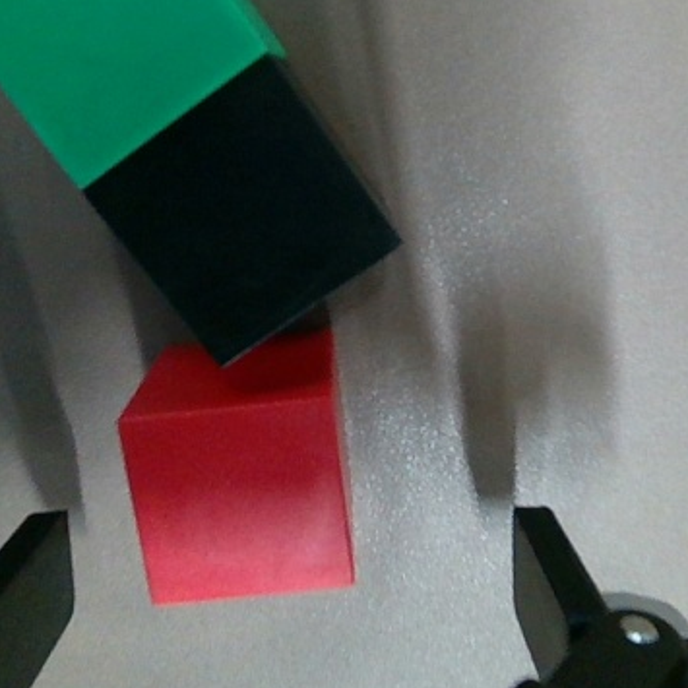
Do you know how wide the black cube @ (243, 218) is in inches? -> 1.3 in wide.
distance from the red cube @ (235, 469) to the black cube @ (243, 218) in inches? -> I get 1.6 in.
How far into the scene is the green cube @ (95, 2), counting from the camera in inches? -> Around 4.0 in.
